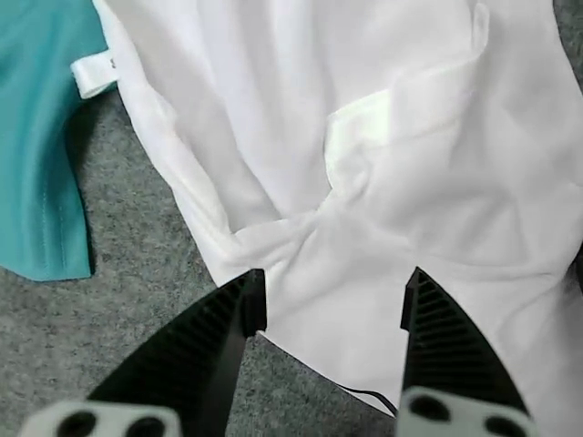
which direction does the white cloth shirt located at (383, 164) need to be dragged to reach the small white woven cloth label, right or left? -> Left
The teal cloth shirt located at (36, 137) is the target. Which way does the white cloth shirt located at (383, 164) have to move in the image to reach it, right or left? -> Left
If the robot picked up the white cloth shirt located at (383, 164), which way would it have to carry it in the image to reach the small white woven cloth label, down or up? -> Up
